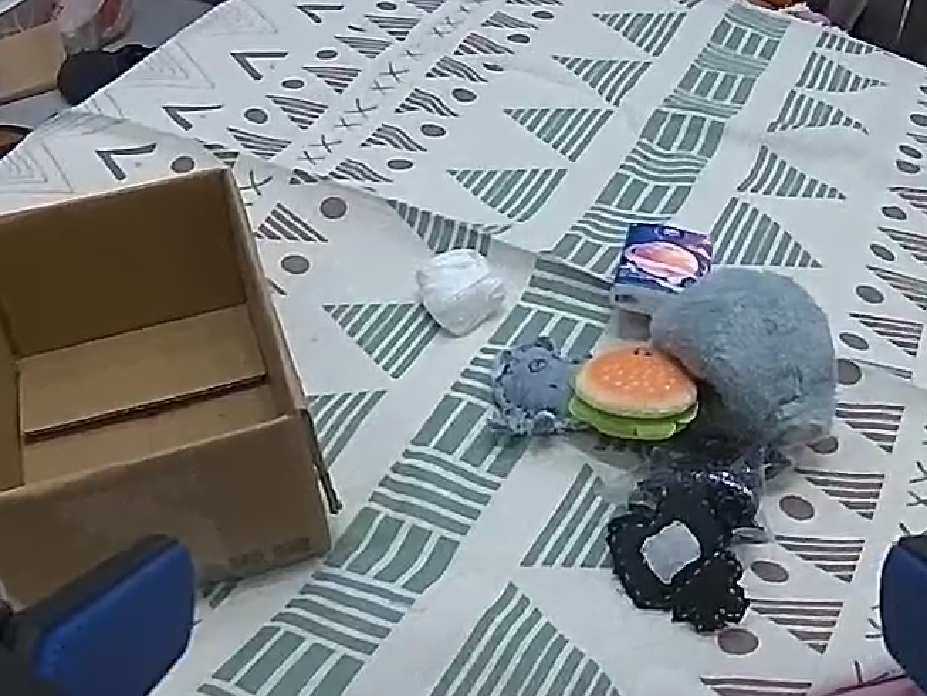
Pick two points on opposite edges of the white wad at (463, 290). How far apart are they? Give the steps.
Actual span ≈ 4.9 cm
Edges: (430, 257), (493, 320)
Apparent span = √((493 − 430)² + (320 − 257)²) = 89 px
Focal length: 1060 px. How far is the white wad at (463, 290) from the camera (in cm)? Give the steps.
Depth = focal length × actual span ÷ apparent span = 1060 × 4.9 ÷ 89 = 58.4 cm
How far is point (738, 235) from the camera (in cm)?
63.9
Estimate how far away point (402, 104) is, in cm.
75.1
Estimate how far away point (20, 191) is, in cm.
65.4
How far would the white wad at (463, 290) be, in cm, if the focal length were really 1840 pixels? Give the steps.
Depth = focal length × actual span ÷ apparent span = 1840 × 4.9 ÷ 89 = 101.3 cm
